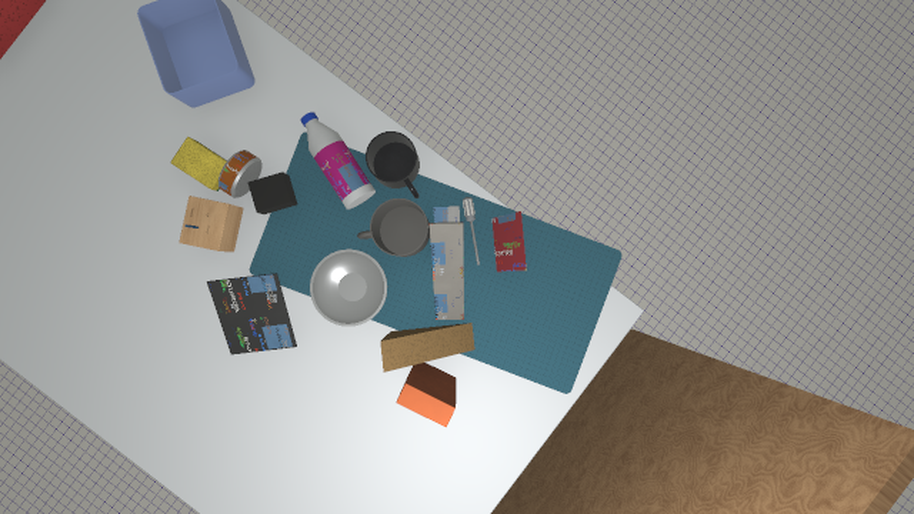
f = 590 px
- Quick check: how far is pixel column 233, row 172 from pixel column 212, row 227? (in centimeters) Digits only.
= 10.5
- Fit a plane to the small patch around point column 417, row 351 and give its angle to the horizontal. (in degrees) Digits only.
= 44
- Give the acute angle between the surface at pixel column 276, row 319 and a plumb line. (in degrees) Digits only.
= 63
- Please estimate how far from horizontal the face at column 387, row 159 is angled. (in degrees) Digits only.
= 0
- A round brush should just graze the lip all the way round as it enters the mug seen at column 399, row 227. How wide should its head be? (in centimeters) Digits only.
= 9.4
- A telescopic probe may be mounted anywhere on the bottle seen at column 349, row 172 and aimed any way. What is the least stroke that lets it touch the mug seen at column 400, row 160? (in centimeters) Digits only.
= 1.3
